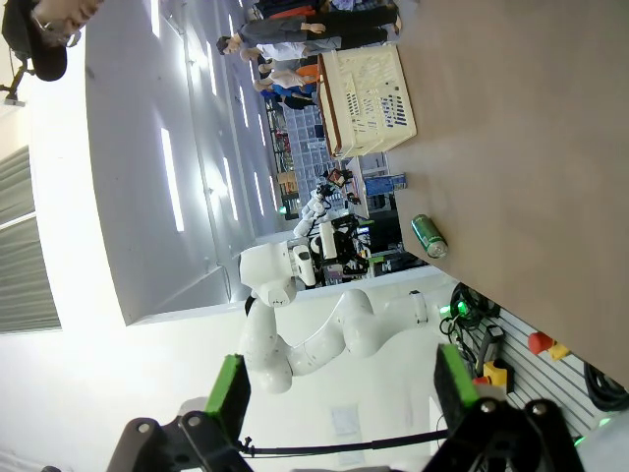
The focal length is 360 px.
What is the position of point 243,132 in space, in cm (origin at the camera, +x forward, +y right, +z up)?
(548.3, -104.4, 183.9)

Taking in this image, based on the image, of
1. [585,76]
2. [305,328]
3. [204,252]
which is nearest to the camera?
[585,76]

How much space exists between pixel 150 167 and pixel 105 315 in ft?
3.959

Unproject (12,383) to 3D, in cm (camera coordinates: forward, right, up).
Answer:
(217.7, -257.7, -118.2)

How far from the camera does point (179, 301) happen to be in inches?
107.38

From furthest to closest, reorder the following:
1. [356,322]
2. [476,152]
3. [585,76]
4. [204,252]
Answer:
[204,252] > [356,322] > [476,152] > [585,76]

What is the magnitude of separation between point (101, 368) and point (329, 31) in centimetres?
306.5

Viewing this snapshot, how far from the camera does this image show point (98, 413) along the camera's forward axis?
2129 mm

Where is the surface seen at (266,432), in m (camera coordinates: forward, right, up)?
(2.017, -0.258, -1.148)

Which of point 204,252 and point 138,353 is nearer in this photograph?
point 138,353

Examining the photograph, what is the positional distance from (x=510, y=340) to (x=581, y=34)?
26.66 inches

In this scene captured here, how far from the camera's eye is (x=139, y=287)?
2177 millimetres

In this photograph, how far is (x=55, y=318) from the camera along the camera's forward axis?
2031mm

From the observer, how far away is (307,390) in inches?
76.32

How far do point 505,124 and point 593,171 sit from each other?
0.173 meters

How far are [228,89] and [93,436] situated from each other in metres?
4.798

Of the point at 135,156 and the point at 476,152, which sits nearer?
the point at 476,152

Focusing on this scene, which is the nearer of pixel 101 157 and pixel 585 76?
pixel 585 76

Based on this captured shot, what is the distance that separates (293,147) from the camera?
19.991ft

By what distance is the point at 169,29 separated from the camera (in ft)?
10.037

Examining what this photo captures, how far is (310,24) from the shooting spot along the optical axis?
8.082 ft

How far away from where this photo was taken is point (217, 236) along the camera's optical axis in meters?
3.945

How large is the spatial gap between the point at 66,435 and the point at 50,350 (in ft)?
2.789
